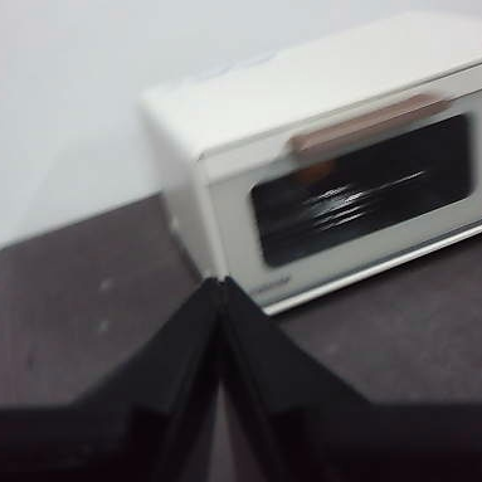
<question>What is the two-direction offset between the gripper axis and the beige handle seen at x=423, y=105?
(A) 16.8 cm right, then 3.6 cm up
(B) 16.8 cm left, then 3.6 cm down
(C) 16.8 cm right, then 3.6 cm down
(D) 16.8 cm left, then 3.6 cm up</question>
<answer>C</answer>
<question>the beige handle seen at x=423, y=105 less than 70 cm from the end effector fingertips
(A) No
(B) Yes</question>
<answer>B</answer>
